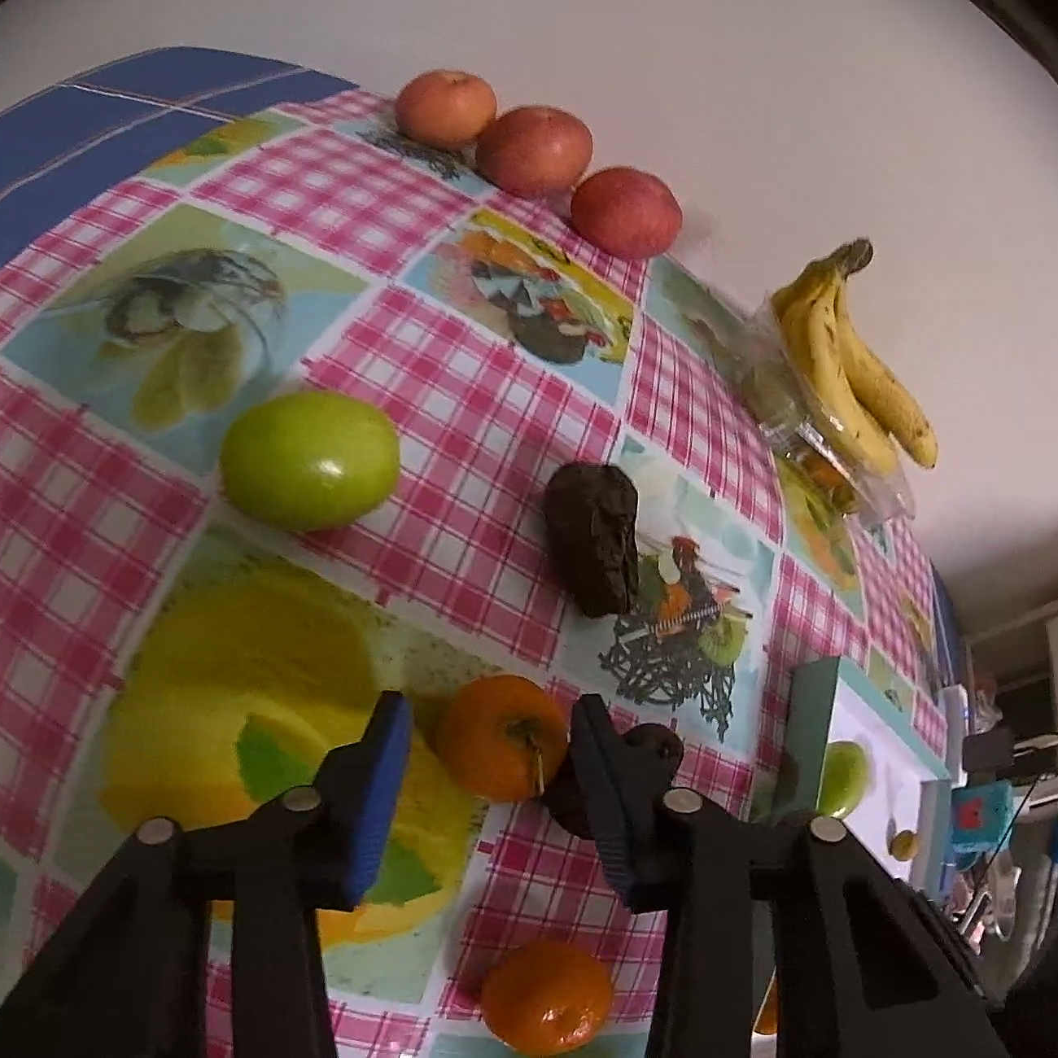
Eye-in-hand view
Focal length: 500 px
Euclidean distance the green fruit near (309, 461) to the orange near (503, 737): 3 inches
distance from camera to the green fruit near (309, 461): 5 inches
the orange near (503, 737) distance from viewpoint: 5 inches
